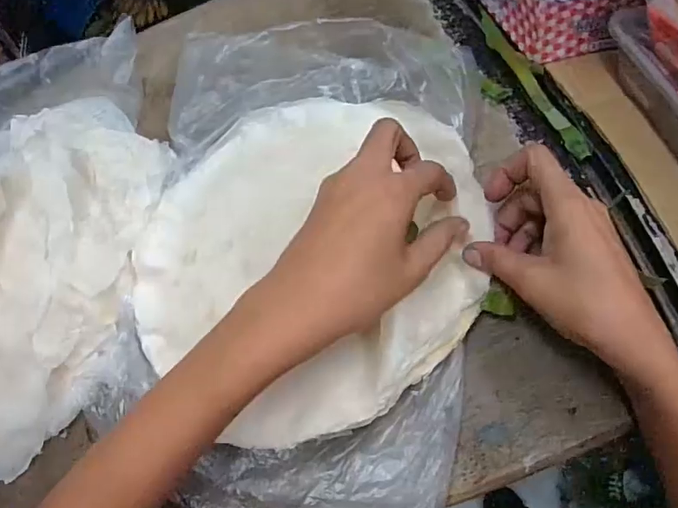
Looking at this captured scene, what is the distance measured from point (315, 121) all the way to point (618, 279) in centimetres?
23.4

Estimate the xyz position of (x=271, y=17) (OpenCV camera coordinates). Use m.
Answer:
(-0.062, -0.222, 0.460)

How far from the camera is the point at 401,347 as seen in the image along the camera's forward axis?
28.7cm

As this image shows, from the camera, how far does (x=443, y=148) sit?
335 mm

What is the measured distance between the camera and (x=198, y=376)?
24.5cm

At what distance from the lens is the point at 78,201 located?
363 mm

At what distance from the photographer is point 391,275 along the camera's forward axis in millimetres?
260

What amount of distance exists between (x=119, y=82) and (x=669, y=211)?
1.495 ft

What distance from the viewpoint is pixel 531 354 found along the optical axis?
11.94 inches

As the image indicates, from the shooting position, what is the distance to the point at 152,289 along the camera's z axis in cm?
34.7

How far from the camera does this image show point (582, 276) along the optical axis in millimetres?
250

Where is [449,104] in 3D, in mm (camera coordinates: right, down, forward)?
(76, -106, 360)

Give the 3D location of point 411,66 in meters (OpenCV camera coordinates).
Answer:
(0.052, -0.140, 0.375)

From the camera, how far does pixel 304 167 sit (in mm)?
369
